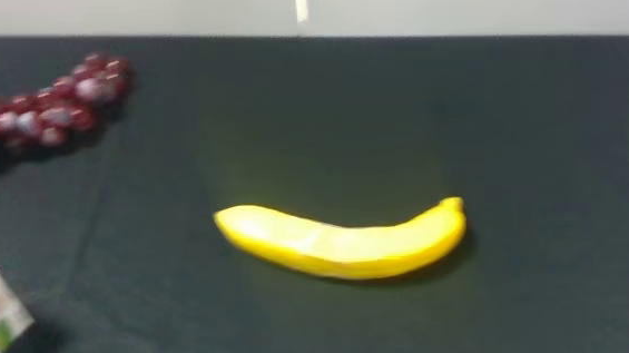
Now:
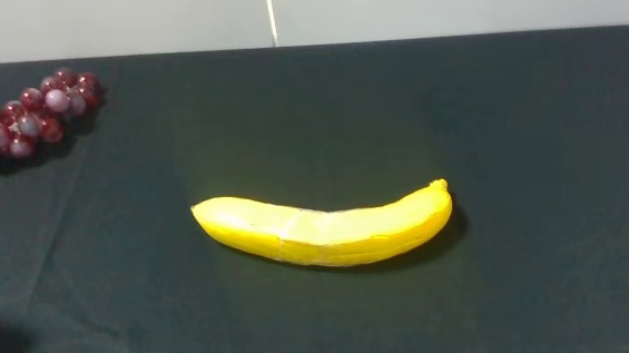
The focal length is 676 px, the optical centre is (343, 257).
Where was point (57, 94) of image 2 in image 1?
[89, 83]
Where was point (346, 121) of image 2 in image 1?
[366, 125]
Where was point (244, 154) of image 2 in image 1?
[266, 154]
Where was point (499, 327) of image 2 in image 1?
[498, 350]
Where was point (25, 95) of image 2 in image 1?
[57, 84]
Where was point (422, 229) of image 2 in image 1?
[433, 250]
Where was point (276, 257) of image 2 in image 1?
[294, 267]
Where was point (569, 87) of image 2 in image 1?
[586, 101]
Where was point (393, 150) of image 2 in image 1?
[410, 159]
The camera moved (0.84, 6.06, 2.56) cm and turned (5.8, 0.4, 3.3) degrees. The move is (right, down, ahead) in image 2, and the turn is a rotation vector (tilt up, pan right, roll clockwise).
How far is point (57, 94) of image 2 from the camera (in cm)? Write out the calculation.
In image 1: (89, 83)
Lens distortion: small
Without the rotation = (89, 83) rotated by (-5.8, -0.4, -3.3) degrees = (81, 169)
Disparity in y = 169 - 94 = 75 px
Pixels from centre = 169 - 257 = -88 px
Depth = (focal length · move down - pixels from centre · move ahead) / disparity = (676 · 6.06 - (-88) · 2.56) / 75 = (4096.56 - (-225.28)) / 75 = 4321.84 / 75 = 57.6 cm
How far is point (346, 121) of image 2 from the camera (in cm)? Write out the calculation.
In image 1: (366, 125)
Lens distortion: small
Without the rotation = (366, 125) rotated by (-5.8, -0.4, -3.3) degrees = (355, 194)
Disparity in y = 194 - 121 = 73 px
Pixels from centre = 194 - 257 = -63 px
Depth = (focal length · move down - pixels from centre · move ahead) / disparity = (676 · 6.06 - (-63) · 2.56) / 73 = (4096.56 - (-161.28)) / 73 = 4257.84 / 73 = 58.3 cm
